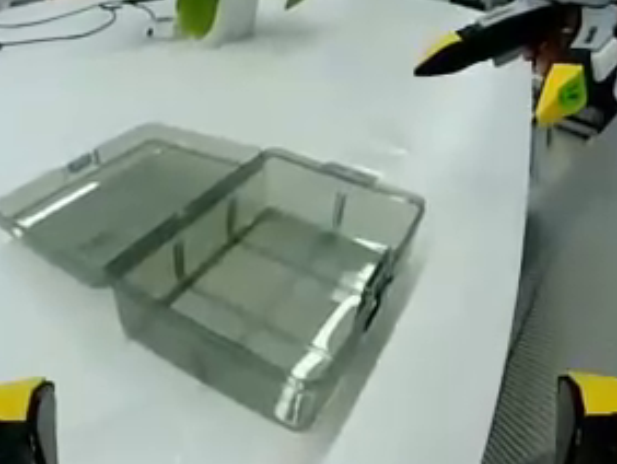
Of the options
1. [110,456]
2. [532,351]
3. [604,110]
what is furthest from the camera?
[604,110]

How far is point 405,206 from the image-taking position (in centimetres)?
28.6

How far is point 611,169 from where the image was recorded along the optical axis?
29.7 cm

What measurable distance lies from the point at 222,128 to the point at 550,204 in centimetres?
31.7

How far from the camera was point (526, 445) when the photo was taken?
0.667 ft

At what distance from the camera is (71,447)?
17.1cm

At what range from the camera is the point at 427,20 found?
3.764 feet

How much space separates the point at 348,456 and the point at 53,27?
34.75 inches

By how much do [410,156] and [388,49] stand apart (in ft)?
1.430

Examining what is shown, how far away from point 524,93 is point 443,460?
2.220 ft

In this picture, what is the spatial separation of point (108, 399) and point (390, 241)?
0.652ft

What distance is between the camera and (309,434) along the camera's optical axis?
20.0 cm

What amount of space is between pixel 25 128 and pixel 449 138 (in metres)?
0.455

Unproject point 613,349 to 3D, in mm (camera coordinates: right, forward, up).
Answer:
(162, 202, -67)

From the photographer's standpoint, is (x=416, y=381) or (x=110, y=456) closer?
(x=110, y=456)

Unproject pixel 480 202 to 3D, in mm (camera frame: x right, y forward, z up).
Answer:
(151, 385, 24)

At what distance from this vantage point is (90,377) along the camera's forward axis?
0.204 m

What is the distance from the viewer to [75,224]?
0.254 m

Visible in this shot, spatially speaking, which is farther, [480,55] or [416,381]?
[480,55]

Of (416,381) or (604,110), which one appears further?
(604,110)

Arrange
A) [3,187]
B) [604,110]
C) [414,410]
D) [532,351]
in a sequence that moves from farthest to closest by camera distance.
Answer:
1. [604,110]
2. [3,187]
3. [532,351]
4. [414,410]

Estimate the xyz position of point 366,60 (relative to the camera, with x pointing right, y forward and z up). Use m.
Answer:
(0.095, 0.707, 0.277)

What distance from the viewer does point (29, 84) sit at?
48.6 cm
